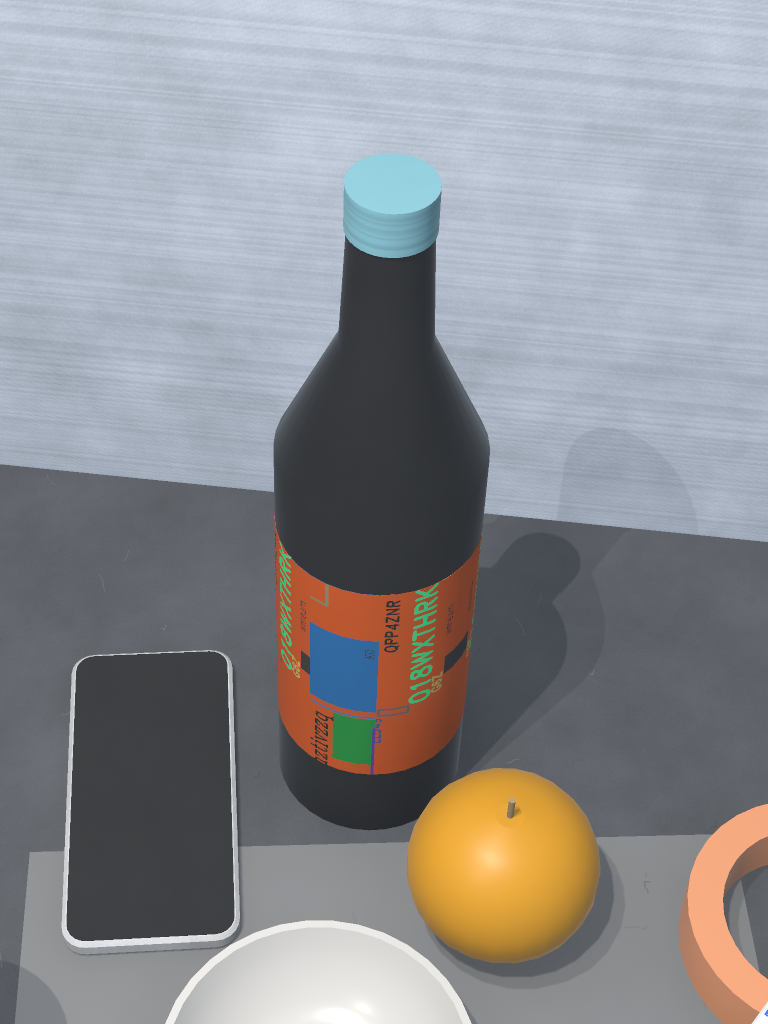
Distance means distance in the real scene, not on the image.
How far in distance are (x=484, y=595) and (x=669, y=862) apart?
0.156m

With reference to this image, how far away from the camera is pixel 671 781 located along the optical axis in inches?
31.50

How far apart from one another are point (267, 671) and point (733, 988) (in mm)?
244

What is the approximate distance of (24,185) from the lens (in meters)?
0.873

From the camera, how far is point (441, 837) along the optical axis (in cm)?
70.8

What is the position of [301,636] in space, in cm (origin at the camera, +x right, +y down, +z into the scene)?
(-3.1, 4.6, 70.5)

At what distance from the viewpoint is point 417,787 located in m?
0.766

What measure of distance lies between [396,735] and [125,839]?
121mm

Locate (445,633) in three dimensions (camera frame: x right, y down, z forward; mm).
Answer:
(23, 45, 700)

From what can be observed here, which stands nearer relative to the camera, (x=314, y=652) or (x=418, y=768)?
(x=314, y=652)

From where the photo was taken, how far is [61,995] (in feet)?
2.379

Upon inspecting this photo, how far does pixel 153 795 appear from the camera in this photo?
777mm

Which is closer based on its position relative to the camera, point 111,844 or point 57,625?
point 111,844

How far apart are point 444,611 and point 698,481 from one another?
315mm

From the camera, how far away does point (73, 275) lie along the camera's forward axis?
911 mm

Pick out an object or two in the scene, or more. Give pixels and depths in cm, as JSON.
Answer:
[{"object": "bottle", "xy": [378, 525], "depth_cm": 64.2}]

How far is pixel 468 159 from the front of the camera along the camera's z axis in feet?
2.740

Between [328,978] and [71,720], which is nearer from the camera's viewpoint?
[328,978]
